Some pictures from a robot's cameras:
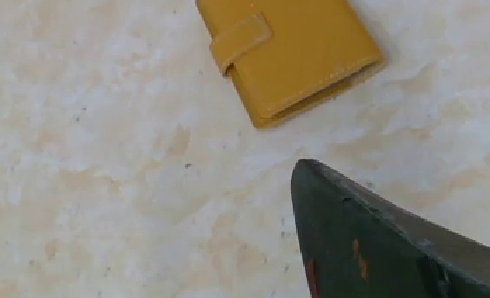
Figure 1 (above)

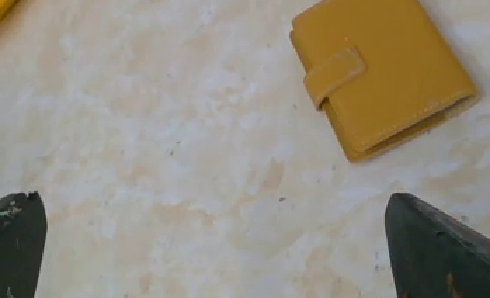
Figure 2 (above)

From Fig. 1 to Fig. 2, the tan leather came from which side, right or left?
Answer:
left
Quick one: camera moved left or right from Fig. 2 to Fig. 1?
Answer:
right
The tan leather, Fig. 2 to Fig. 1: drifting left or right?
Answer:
left
